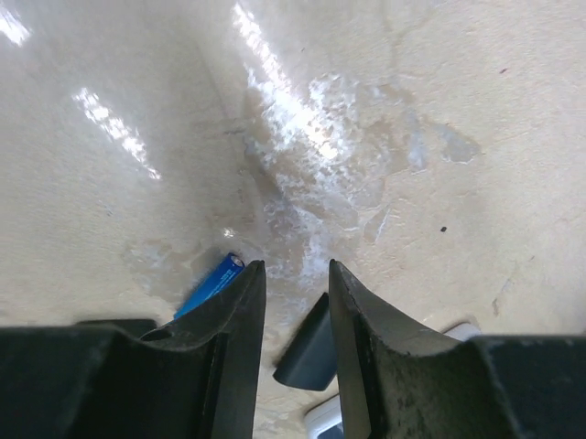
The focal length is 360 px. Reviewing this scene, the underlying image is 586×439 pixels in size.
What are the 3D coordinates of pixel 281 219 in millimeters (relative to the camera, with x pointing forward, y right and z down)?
(165, -9, -2)

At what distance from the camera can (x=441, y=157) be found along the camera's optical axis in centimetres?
17.1

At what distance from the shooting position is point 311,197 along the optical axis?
0.536ft

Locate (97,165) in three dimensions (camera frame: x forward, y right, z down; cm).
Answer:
(13.3, -7.5, -2.2)

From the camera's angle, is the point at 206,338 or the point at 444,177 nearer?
the point at 206,338

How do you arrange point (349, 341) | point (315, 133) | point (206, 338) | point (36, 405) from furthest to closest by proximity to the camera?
point (315, 133), point (349, 341), point (206, 338), point (36, 405)

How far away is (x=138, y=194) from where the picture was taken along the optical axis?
0.142 meters

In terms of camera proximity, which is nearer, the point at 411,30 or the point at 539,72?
the point at 411,30

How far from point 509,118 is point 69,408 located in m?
0.196

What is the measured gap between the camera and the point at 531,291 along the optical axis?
0.245m

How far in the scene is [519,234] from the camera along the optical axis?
0.213 m

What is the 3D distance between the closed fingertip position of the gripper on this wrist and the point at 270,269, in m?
0.031

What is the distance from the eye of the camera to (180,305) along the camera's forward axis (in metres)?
0.174

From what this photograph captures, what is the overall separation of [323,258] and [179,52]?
0.111 metres

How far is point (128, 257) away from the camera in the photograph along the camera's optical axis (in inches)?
6.08

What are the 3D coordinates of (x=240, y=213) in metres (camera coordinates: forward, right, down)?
(0.158, -0.026, -0.005)

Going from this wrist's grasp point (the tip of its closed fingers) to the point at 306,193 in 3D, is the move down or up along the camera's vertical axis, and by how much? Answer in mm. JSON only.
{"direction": "up", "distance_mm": 32}

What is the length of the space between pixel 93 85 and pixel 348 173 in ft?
0.339

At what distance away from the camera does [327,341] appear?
0.204 m

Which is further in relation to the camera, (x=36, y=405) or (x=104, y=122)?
(x=104, y=122)

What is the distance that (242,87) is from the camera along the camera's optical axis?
13.3cm

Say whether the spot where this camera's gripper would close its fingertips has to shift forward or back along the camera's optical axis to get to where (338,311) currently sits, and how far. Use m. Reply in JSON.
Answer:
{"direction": "back", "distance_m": 0.036}

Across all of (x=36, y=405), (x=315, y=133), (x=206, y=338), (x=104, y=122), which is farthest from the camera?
(x=315, y=133)

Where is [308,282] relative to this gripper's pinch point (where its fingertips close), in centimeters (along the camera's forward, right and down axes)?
(3.8, 0.5, 1.2)

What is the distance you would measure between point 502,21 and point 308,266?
136mm

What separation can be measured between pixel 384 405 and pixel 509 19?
0.529 feet

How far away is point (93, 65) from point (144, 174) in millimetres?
40
